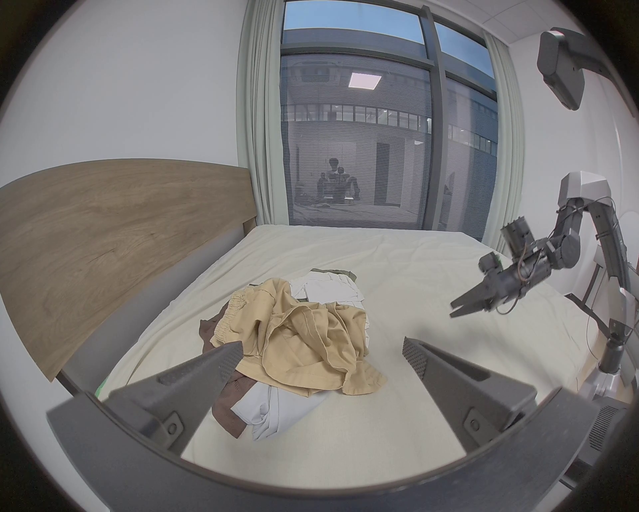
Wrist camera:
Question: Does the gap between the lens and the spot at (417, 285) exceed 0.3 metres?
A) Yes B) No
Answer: A)

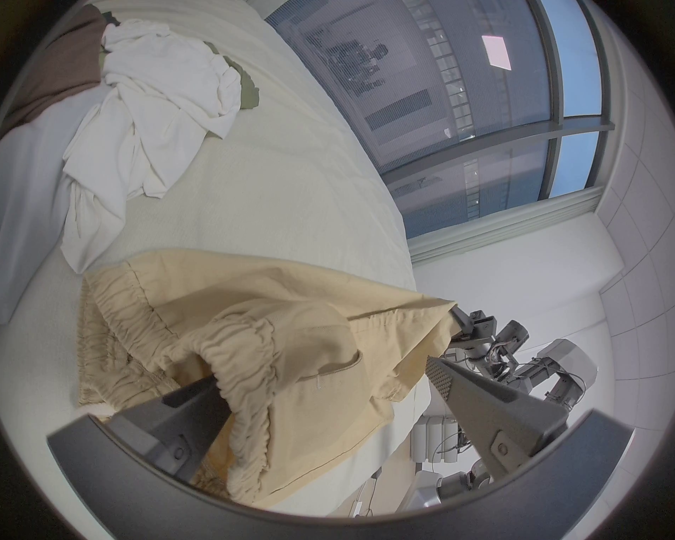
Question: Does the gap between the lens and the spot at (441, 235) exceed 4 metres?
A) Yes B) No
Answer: B)

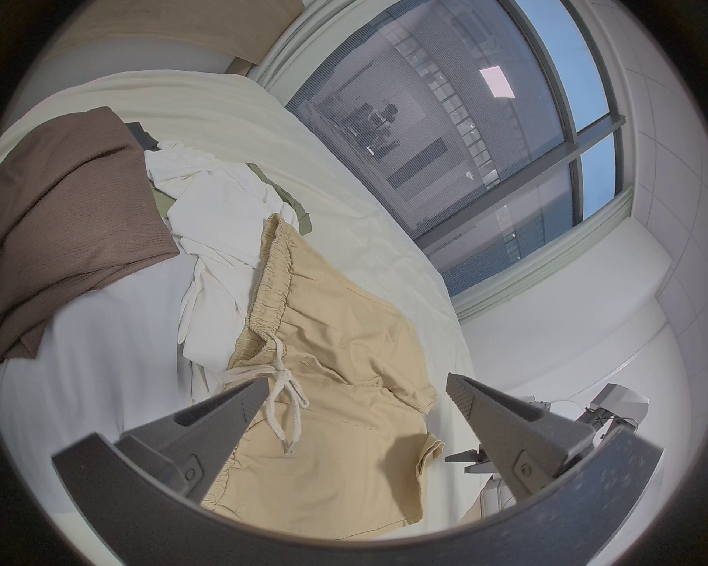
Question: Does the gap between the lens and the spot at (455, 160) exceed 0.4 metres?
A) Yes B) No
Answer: A)

